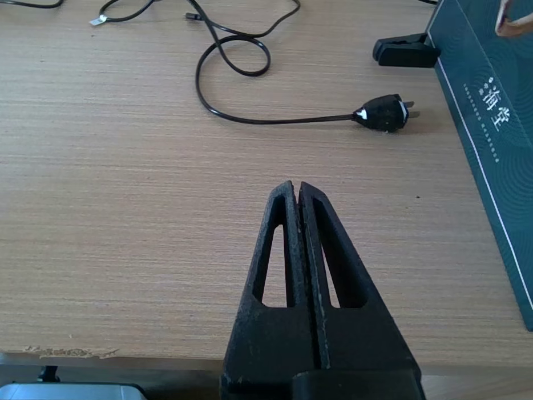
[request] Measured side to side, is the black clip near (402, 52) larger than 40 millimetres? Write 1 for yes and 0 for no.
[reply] 0
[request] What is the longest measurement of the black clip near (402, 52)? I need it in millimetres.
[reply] 63
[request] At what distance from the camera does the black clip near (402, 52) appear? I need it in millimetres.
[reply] 359
